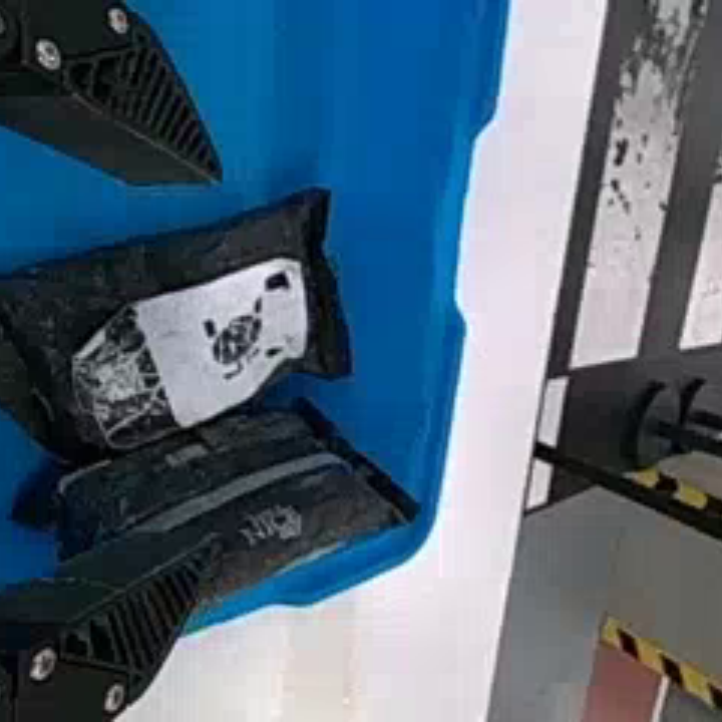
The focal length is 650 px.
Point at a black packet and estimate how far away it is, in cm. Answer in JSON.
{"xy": [55, 329], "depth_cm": 21.6}
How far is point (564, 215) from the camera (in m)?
0.455
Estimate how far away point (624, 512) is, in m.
2.491
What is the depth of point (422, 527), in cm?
31.4
